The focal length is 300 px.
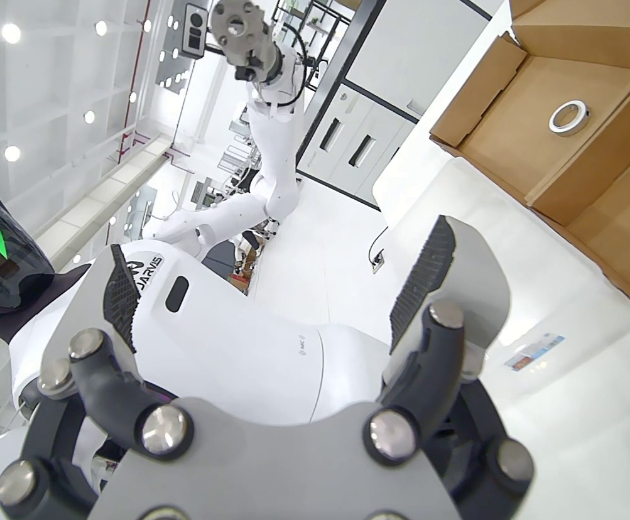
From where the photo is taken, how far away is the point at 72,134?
4.783 meters

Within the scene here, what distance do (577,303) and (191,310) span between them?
1.606 feet

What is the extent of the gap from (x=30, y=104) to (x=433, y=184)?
19.580 ft

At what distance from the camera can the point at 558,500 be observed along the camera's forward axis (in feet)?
1.028

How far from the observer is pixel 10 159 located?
385.8 centimetres

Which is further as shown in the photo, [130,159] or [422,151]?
[130,159]

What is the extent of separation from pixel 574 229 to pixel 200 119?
7006 mm

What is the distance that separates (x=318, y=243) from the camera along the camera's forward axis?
11.880 ft

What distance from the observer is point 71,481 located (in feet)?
0.200

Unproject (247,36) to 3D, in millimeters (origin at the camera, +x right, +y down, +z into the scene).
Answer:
(-75, -245, 298)

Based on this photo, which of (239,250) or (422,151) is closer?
(422,151)

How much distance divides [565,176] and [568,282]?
0.124 m

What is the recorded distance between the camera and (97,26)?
13.896ft

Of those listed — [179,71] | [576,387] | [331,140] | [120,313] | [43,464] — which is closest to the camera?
[43,464]

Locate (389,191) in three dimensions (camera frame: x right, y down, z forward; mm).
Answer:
(202, -192, 859)

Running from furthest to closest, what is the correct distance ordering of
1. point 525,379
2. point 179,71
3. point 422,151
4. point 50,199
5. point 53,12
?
point 179,71 → point 50,199 → point 53,12 → point 422,151 → point 525,379

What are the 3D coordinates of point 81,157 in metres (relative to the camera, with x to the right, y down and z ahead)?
(-4.617, -1.982, 5.242)

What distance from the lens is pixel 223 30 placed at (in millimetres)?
287

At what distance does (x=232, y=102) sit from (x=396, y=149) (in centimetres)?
593.0

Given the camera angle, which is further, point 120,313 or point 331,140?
point 331,140

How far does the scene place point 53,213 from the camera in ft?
16.917

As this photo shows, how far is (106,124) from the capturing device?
5488 mm

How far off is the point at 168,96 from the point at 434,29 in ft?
22.213
